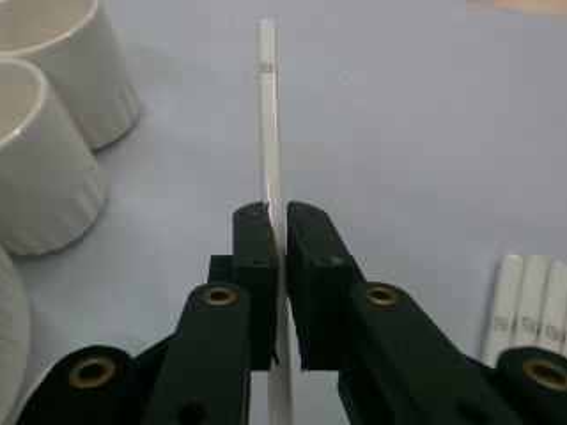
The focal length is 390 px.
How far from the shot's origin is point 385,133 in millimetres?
215

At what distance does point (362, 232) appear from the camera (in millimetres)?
182

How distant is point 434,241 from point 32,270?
7.39 inches

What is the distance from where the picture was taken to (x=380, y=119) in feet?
0.72

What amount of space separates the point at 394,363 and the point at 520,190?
0.557 ft

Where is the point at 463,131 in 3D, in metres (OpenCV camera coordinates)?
(0.095, -0.043, 0.214)

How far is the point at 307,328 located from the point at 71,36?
16.3 centimetres

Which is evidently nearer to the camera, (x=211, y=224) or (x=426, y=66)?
(x=211, y=224)

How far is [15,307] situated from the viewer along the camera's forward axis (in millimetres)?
119

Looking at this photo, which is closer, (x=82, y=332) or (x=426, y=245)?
(x=82, y=332)

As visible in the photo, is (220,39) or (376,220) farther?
(220,39)

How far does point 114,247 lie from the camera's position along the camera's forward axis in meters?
0.18

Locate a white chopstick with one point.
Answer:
(268, 114)

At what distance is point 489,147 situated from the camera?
0.682 ft

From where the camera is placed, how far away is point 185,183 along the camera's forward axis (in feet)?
0.66

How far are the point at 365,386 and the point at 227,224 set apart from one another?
0.414 feet

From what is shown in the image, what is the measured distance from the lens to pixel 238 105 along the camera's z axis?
0.23 metres

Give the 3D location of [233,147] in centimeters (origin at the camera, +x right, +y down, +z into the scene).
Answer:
(-2.8, -3.6, 21.2)
